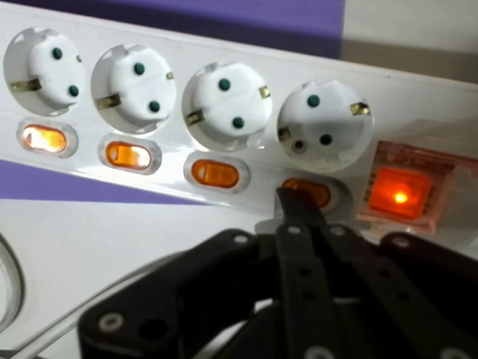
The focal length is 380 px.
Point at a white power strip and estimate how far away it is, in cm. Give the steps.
Pixel: (178, 94)
Opposite edges: (179, 196), (206, 38)
Size in the image = √((206 − 179)² + (196 − 38)²) = 160 px
Physical size ≈ 7.2 cm
Distance from the camera = focal length × physical size / size in the image = 380 × 7.2 / 160 = 17.1 cm
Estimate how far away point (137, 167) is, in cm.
18.1
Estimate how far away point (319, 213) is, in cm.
14.3
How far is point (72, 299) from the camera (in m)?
0.254
